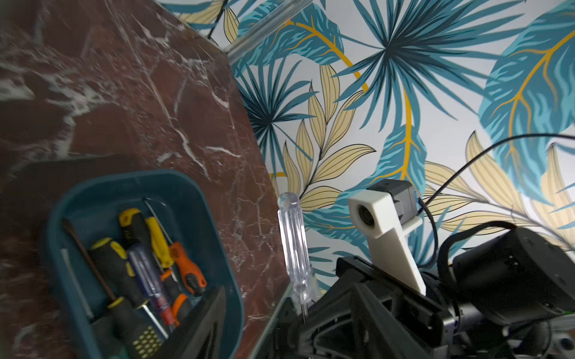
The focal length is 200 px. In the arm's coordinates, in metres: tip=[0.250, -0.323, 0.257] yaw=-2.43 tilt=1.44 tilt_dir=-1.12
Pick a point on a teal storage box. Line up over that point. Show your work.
Teal storage box: pixel (92, 203)
Going straight down, the gripper lands at: (83, 336)
Error right in the image ≈ -0.041 m, ignoring height (the point only appears right of the landing spot because of the viewpoint)
Error up in the image ≈ 0.113 m
Image right, in the arm's axes = (cos(yaw), sin(yaw)) = (cos(-2.43), sin(-2.43)) = (-0.757, -0.653)
Image up, in the arm's axes = (-sin(yaw), cos(yaw)) = (0.653, -0.757)
Move = error right · image right + error up · image up = -0.041 · (-0.757, -0.653) + 0.113 · (0.653, -0.757) = (0.105, -0.059) m
Goal = tip + move = (0.250, -0.323) + (0.105, -0.059) = (0.355, -0.382) m
Distance to move = √(0.105² + (-0.059)²) = 0.120 m
Lined up before the move (within 0.02 m)? 0.120 ≥ 0.02, so no
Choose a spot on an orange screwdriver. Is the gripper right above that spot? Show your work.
Orange screwdriver: pixel (194, 282)
Going straight down, the gripper lands at: (83, 336)
Error right in the image ≈ 0.112 m
Error up in the image ≈ 0.082 m
Image right, in the arm's axes = (cos(yaw), sin(yaw)) = (cos(-2.43), sin(-2.43)) = (-0.757, -0.653)
Image up, in the arm's axes = (-sin(yaw), cos(yaw)) = (0.653, -0.757)
Move = error right · image right + error up · image up = 0.112 · (-0.757, -0.653) + 0.082 · (0.653, -0.757) = (-0.031, -0.135) m
Goal = tip + move = (0.250, -0.323) + (-0.031, -0.135) = (0.219, -0.458) m
Distance to move = √((-0.031)² + (-0.135)²) = 0.139 m
Lined up (within 0.02 m)? 0.139 ≥ 0.02, so no
